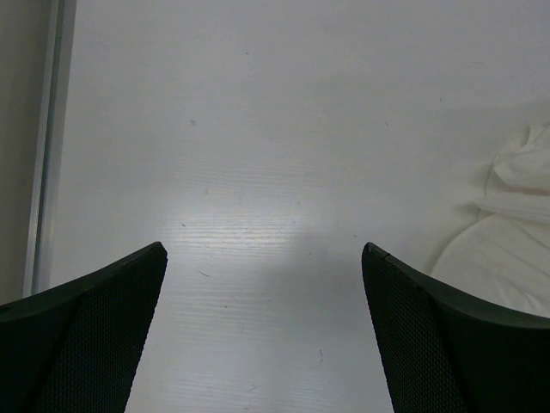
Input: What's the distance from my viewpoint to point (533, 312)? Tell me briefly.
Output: From the lens, point (533, 312) is about 33.5 cm away.
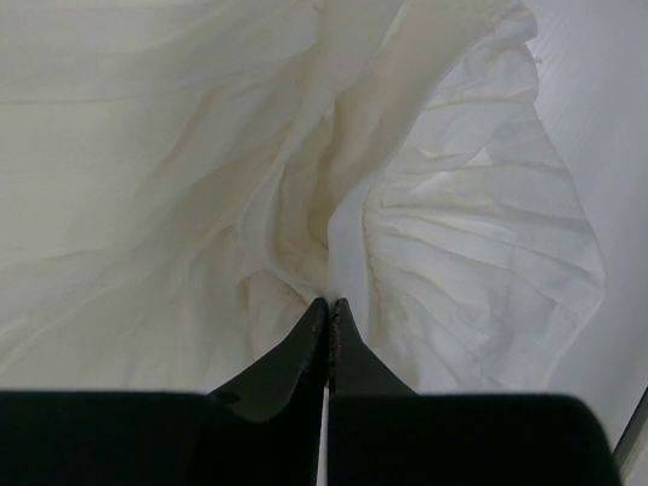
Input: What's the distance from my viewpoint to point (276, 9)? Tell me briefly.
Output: From the lens, point (276, 9) is about 19.9 cm away.
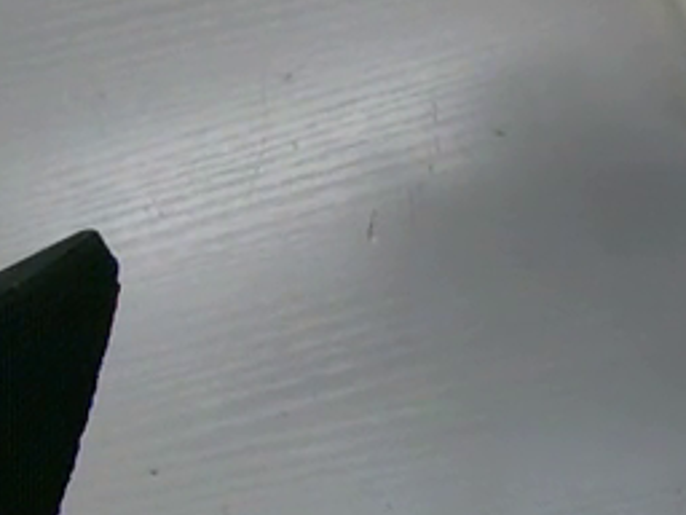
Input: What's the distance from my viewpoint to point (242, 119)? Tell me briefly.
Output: From the lens, point (242, 119) is about 33.9 cm away.
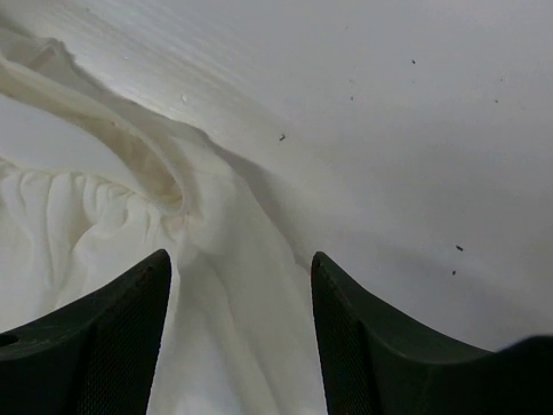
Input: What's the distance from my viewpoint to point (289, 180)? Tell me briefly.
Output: From the lens, point (289, 180) is about 22.3 cm away.
